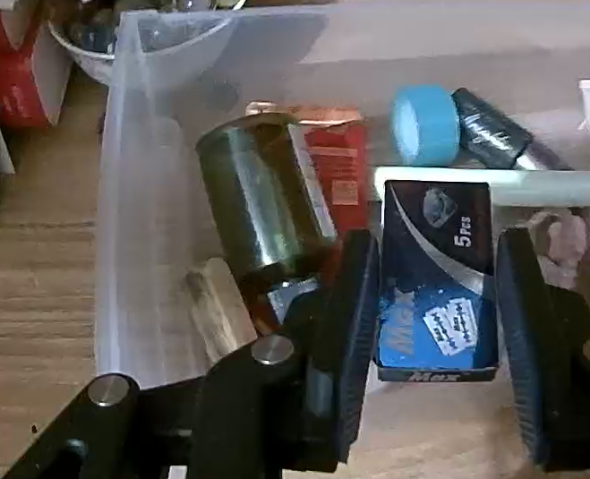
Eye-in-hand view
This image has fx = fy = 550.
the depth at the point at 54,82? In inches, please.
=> Approximately 10.1 in.
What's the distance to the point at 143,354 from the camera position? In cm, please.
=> Maybe 15.3 cm.
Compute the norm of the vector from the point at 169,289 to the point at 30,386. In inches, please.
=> Straight line: 3.1 in.
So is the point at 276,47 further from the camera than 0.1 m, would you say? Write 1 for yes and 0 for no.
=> 1
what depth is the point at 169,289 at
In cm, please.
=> Roughly 19.7 cm from the viewpoint.
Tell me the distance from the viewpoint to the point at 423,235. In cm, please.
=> Estimated at 12.8 cm.
